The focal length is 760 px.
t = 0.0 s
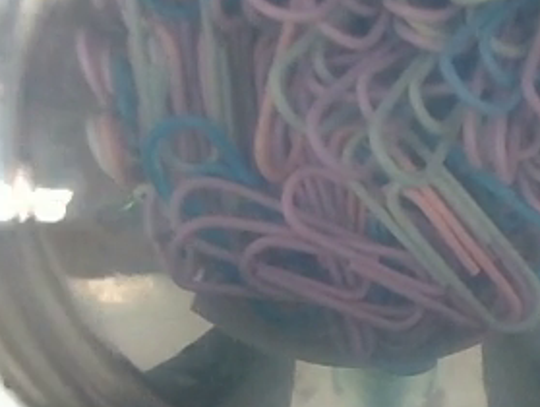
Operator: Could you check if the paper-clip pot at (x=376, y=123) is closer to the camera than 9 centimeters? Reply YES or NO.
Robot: YES
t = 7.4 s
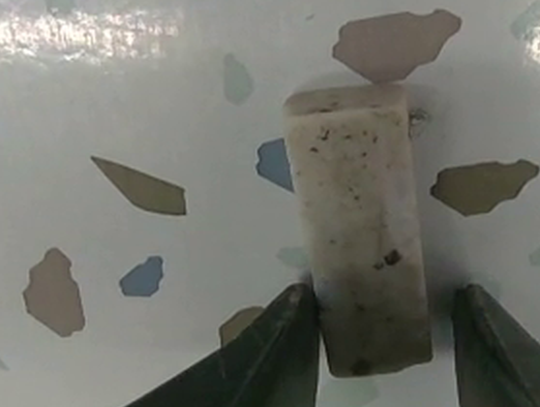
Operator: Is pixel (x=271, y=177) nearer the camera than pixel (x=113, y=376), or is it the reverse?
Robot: pixel (x=271, y=177)
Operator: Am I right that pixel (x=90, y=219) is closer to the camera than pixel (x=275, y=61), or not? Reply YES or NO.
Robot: NO
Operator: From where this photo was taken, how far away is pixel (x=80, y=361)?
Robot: about 16.8 centimeters
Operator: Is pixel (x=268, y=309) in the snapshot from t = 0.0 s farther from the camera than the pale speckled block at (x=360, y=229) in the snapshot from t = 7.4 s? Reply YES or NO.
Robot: NO
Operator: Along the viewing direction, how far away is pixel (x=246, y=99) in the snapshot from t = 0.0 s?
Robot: about 6.3 centimeters
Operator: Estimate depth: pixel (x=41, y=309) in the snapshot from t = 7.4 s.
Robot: about 16.2 centimeters
